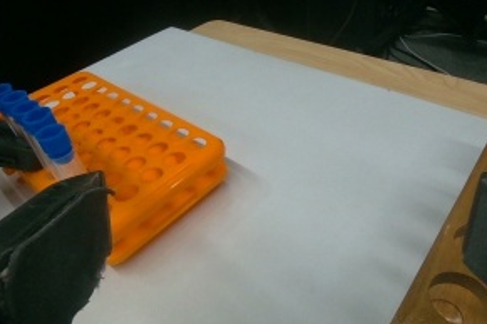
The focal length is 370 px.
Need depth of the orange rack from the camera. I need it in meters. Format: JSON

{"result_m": 0.285}

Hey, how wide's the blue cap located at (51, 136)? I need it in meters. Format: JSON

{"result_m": 0.015}

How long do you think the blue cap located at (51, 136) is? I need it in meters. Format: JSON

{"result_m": 0.023}

